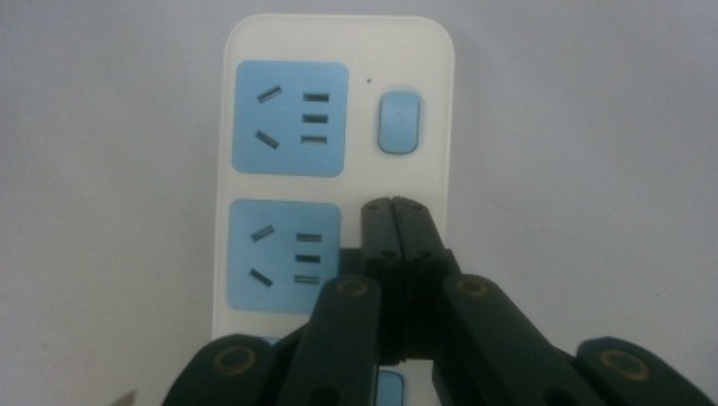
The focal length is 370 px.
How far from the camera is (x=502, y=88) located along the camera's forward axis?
133 millimetres

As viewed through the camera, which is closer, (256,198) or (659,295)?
(256,198)

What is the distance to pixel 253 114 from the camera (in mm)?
110

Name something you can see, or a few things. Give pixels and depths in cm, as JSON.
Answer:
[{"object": "blue rocker switch", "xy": [400, 122], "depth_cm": 10.7}]

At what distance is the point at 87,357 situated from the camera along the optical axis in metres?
0.147

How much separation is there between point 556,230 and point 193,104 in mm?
144

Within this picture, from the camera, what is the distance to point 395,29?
10.7cm

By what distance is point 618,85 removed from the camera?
0.130 m

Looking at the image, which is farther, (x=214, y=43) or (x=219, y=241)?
(x=214, y=43)

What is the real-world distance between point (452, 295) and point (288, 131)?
0.225 ft

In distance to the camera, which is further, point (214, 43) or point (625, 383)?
point (214, 43)

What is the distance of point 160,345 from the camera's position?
0.144m

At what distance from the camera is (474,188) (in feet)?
0.441

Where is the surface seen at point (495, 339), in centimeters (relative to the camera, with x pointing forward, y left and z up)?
(5.7, -2.1, -2.1)

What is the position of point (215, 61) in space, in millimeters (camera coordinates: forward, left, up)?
(141, 54, 55)

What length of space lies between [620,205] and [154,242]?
0.175 metres

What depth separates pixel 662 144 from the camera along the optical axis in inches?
5.11

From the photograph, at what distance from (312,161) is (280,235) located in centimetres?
2.4
